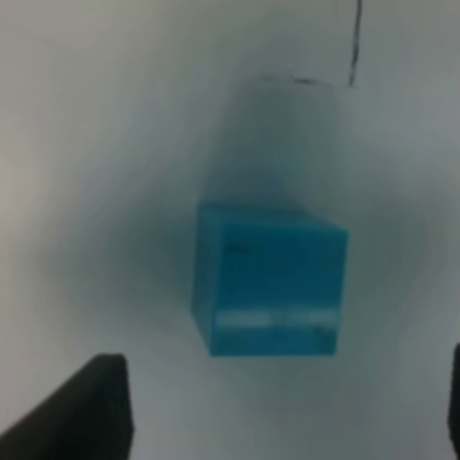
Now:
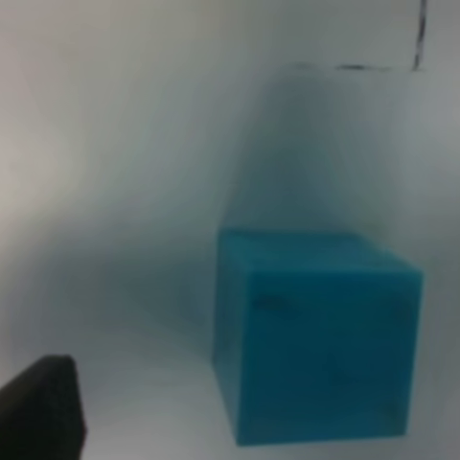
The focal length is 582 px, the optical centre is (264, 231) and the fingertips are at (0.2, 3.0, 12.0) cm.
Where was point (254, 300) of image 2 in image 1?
[226, 245]
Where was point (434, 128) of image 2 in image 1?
[366, 131]
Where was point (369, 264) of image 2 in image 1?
[311, 225]
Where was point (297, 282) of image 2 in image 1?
[259, 234]
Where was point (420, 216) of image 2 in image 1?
[354, 197]
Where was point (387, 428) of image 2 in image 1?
[320, 348]
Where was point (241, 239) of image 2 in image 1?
[217, 208]
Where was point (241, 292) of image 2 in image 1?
[219, 242]
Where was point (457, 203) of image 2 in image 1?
[384, 190]
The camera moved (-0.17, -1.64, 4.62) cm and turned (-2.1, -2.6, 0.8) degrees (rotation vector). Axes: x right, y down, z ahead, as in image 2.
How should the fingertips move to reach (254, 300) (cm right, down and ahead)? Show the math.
In image 1: (226, 245)
Lens distortion: small
Without the rotation = (226, 245) rotated by (2.1, 2.6, -0.8) degrees = (253, 224)
Shift in y = 224 - 300 = -76 px
Pixels from centre = 224 - 231 = -7 px
Depth = (focal length · move down - pixels from centre · move ahead) / shift = (582 · (-1.64) - (-7) · 4.62) / (-76) = (-954.48 - (-32.34)) / (-76) = -922.14 / (-76) = 12.1 cm
Right of the camera = (x - centre x) · depth / focal length = (254 - 264) · 12.1 / 582 = -0.2 cm
Down from the camera = (y - centre y) · depth / focal length = (300 - 231) · 12.1 / 582 = 1.4 cm
Offset = (right, down, depth) - fingertips = (-0.2, 1.4, 12.1) - (0.2, 3.0, 12.0) = (-0.4, -1.6, 0.1) cm
Is that point where the fingertips would close? maybe
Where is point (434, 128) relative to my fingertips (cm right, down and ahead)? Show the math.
In image 1: (366, 131)
Lens distortion: small
Without the rotation = (366, 131) rotated by (2.1, 2.6, -0.8) degrees = (393, 106)
Shift in x = 393 - 434 = -41 px
Pixels from centre = 393 - 264 = 129 px
Depth = (focal length · move right - pixels from centre · move ahead) / shift = (582 · (-0.17) - 129 · 4.62) / (-41) = (-98.94 - 595.98) / (-41) = -694.92 / (-41) = 16.9 cm
Right of the camera = (x - centre x) · depth / focal length = (434 - 264) · 16.9 / 582 = 4.9 cm
Down from the camera = (y - centre y) · depth / focal length = (128 - 231) · 16.9 / 582 = -3.0 cm
Offset = (right, down, depth) - fingertips = (4.9, -3.0, 16.9) - (0.2, 3.0, 12.0) = (4.7, -6.0, 4.9) cm
Is that point where the fingertips would close? no
